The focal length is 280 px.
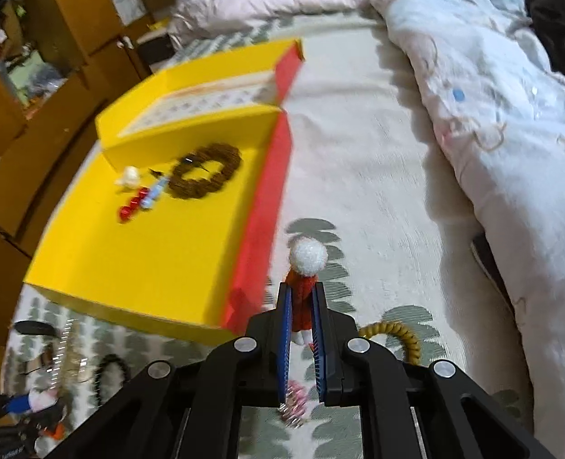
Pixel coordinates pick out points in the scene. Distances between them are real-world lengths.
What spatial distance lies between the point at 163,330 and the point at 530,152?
1.163 ft

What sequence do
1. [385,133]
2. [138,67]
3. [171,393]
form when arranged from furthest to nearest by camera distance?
[138,67] → [385,133] → [171,393]

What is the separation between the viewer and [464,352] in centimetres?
17.4

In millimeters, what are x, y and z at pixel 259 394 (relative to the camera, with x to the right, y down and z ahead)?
(-7, 45, 68)

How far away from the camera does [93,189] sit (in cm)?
38.3

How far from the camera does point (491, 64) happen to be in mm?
241

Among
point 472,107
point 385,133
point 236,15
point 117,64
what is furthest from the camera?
point 117,64

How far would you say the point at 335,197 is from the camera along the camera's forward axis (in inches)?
11.22

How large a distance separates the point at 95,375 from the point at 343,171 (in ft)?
1.217

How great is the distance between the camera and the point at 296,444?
0.164m

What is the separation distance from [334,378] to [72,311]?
0.374 meters

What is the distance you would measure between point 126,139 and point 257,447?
17.41 inches

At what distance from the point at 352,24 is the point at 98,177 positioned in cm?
67.3

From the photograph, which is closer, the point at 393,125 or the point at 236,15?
the point at 393,125

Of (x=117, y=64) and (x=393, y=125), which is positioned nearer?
(x=393, y=125)

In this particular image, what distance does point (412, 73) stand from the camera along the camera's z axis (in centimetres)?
36.9

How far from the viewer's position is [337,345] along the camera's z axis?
3.27 inches

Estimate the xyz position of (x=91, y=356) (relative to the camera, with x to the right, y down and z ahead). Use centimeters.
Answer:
(-22.8, 15.0, 25.0)

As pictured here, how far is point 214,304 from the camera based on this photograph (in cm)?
23.5

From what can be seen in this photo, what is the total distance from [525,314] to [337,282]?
15.9 centimetres

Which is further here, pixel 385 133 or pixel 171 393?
pixel 385 133

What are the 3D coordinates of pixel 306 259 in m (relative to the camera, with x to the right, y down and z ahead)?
(0.008, 0.010, 0.096)

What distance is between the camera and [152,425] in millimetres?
49
